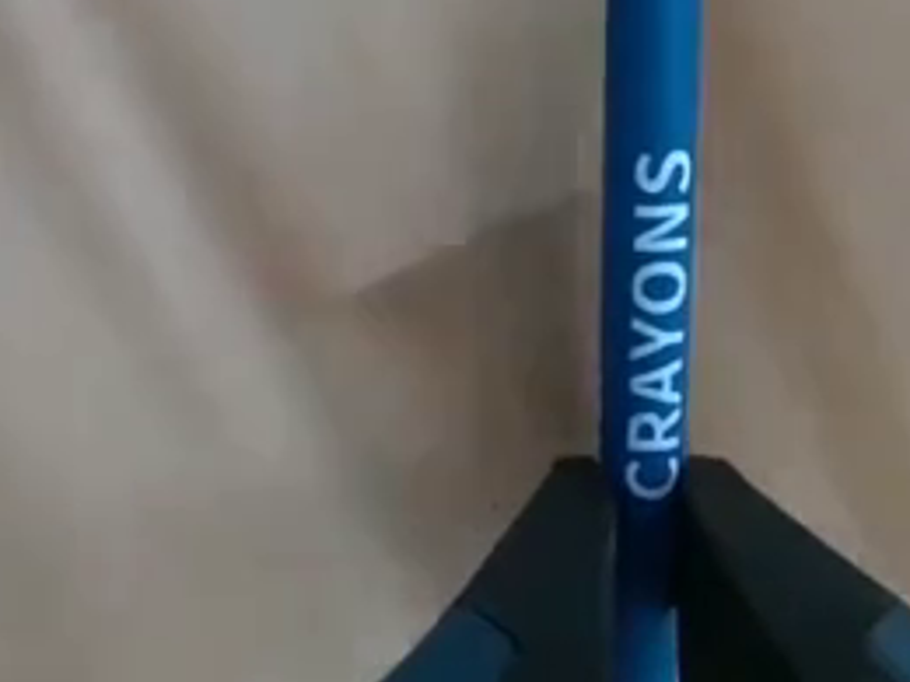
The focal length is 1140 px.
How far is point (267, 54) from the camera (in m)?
0.106
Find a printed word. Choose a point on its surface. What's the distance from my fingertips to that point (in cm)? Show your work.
Where the fingertips would meet: at (656, 512), depth: about 10.9 cm
Printed word: at (635, 442), depth: about 9.7 cm
Forward = object depth - fingertip depth = 9.7 - 10.9 = -1.2 cm
Right of the fingertips: about -0.3 cm
Down from the fingertips: about -0.8 cm
Distance = sqrt(forward^2 + right^2 + down^2) = sqrt((-1.2)^2 + (-0.3)^2 + (-0.8)^2) = 1.5 cm
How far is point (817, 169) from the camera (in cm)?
10.5
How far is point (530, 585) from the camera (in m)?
0.079
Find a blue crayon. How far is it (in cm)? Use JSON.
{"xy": [652, 141], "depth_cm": 9.0}
